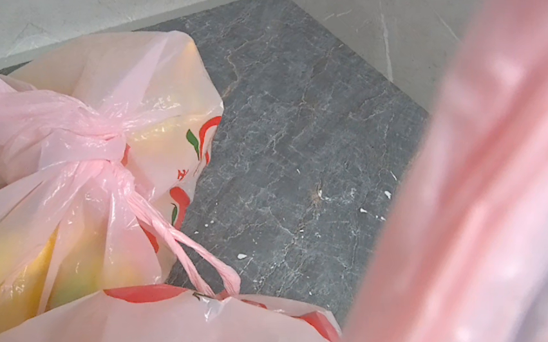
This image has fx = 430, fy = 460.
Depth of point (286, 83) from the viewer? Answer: I'd estimate 61.1 centimeters.
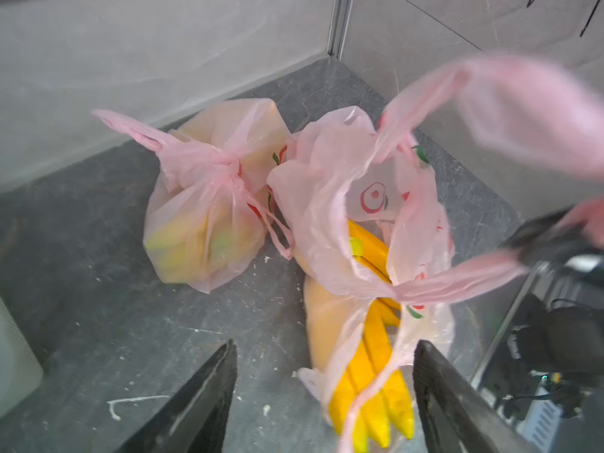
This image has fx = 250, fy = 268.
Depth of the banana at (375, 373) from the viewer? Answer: I'd estimate 27.5 centimeters.
